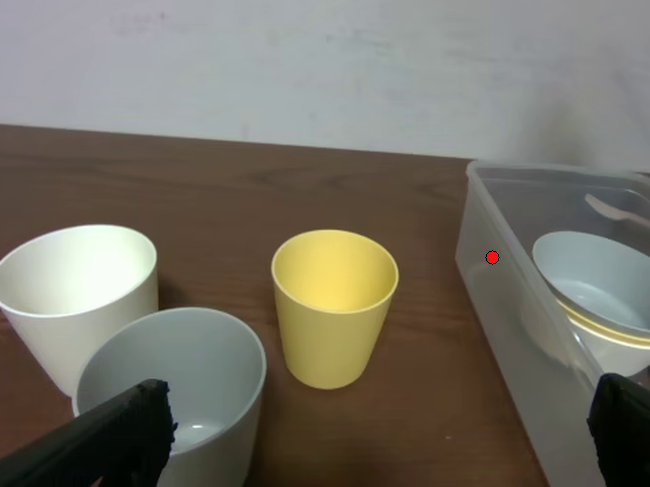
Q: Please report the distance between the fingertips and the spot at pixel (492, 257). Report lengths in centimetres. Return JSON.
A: {"result_cm": 24.4}
